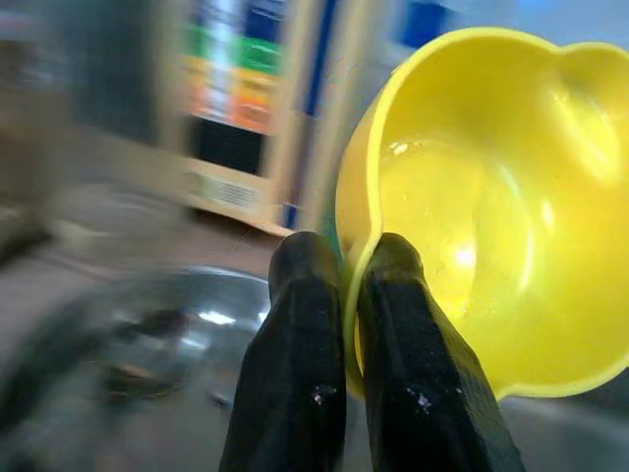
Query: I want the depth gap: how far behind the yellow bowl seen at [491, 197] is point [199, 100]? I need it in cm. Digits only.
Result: 11.3
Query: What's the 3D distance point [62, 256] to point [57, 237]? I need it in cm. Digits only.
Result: 1.4
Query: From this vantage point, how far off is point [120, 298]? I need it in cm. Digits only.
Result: 20.6
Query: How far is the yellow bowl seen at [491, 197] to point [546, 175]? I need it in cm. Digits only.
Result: 2.3
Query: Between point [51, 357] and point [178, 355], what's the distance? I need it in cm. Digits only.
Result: 5.6
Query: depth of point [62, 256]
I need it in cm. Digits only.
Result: 26.8
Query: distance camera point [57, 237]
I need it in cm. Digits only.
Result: 27.0
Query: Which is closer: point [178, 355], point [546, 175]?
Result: point [546, 175]
